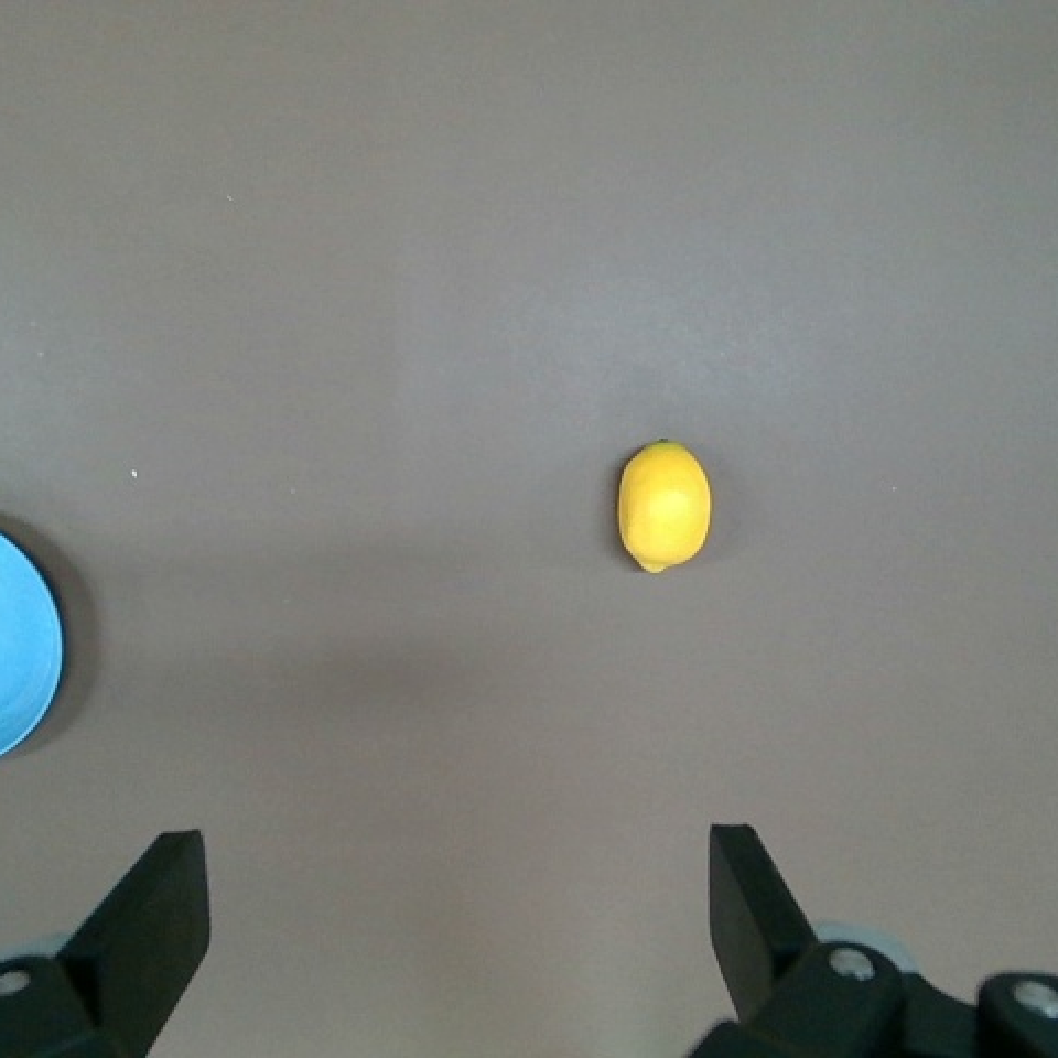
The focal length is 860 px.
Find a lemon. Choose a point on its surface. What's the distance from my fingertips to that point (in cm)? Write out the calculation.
Where the fingertips would meet: at (458, 843), depth ≈ 16.4 cm
Lemon: at (664, 501), depth ≈ 56.9 cm
Forward = object depth − fingertip depth = 56.9 − 16.4 = 40.5 cm
Right of the fingertips ≈ 11.0 cm
Down from the fingertips ≈ -8.0 cm
Distance = √(forward² + right² + down²) = √(40.5² + 11.0² + (-8.0)²) = 42.7 cm
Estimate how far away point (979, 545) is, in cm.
63.1
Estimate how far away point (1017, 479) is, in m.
0.625
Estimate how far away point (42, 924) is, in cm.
67.5
